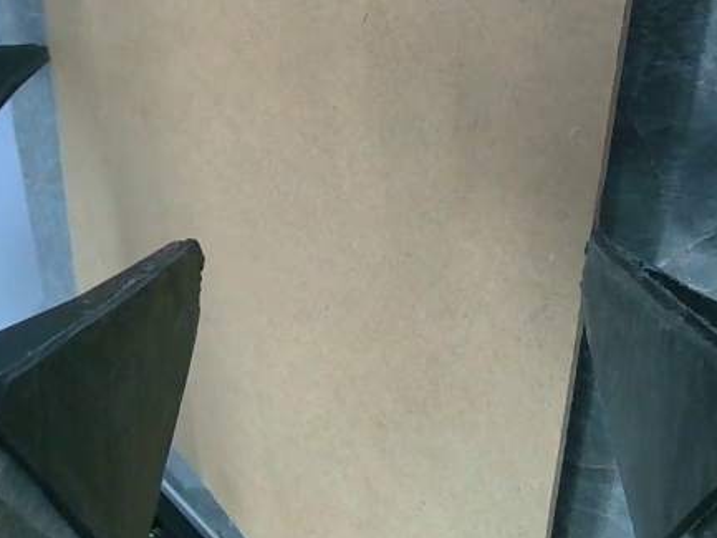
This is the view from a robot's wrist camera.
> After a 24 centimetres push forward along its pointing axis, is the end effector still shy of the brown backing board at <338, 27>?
no
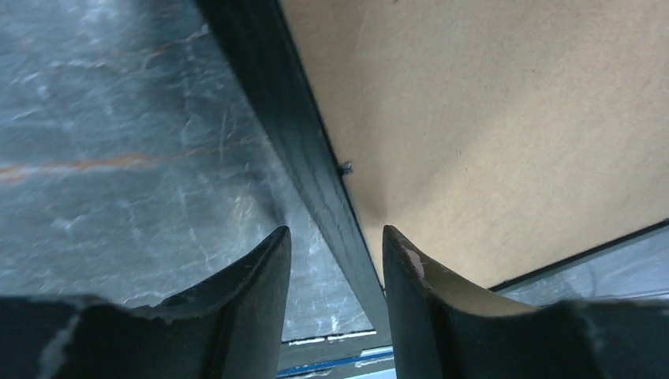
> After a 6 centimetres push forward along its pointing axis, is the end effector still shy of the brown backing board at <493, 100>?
no
